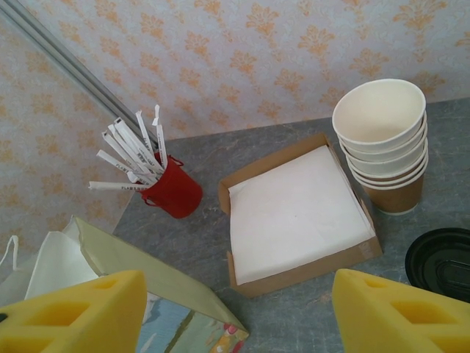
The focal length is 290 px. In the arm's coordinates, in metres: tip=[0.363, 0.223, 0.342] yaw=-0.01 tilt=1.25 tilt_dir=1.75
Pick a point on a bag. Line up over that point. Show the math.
Bag: at (186, 319)
Where the gripper would land: below the image
Error right in the image ≈ -0.165 m
Error up in the image ≈ 0.055 m
Image right, in the arm's axes = (cos(yaw), sin(yaw)) = (cos(-0.01), sin(-0.01)) = (1.000, -0.010)
Image up, in the arm's axes = (-sin(yaw), cos(yaw)) = (0.010, 1.000)
Move = error right · image right + error up · image up = -0.165 · (1.000, -0.010) + 0.055 · (0.010, 1.000) = (-0.164, 0.057) m
Target = tip + move = (0.363, 0.223) + (-0.164, 0.057) = (0.199, 0.280) m
Distance to move = √((-0.164)² + 0.057²) = 0.174 m
Lined up before moving (within 0.02 m)? 0.174 ≥ 0.02, so no
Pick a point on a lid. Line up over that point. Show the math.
Lid: at (438, 257)
Where the gripper would land: below the image
Error right in the image ≈ 0.093 m
Error up in the image ≈ 0.107 m
Image right, in the arm's axes = (cos(yaw), sin(yaw)) = (cos(-0.01), sin(-0.01)) = (1.000, -0.010)
Image up, in the arm's axes = (-sin(yaw), cos(yaw)) = (0.010, 1.000)
Move = error right · image right + error up · image up = 0.093 · (1.000, -0.010) + 0.107 · (0.010, 1.000) = (0.094, 0.106) m
Target = tip + move = (0.363, 0.223) + (0.094, 0.106) = (0.457, 0.329) m
Distance to move = √(0.094² + 0.106²) = 0.142 m
Lined up before moving (within 0.02 m)? 0.142 ≥ 0.02, so no
